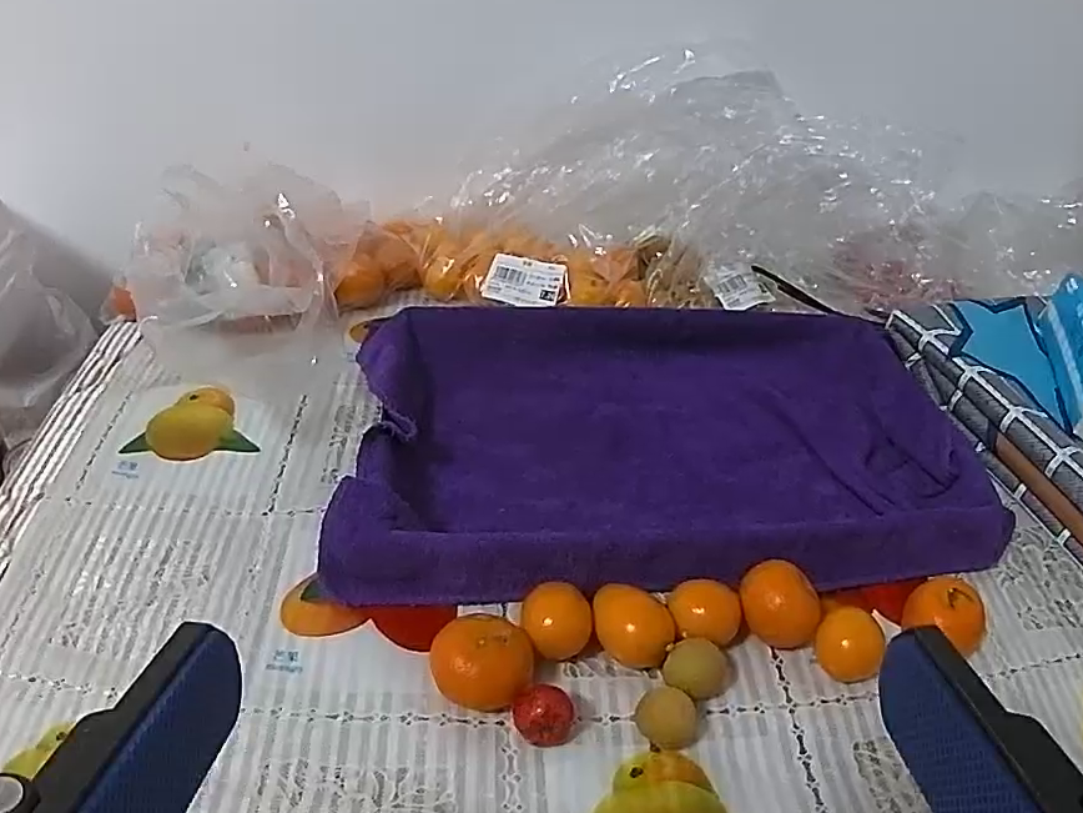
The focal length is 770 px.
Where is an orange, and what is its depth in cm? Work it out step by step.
Pixel: (639, 626)
Edges: (592, 598), (665, 651)
Size in the image = √((665 − 592)² + (651 − 598)²) = 90 px
Actual size ≈ 3.9 cm
Depth = focal length × actual size ÷ size in the image = 770 × 3.9 ÷ 90 = 33.4 cm
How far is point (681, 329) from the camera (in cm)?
51.0
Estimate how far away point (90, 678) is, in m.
0.282
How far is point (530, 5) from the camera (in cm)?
54.1
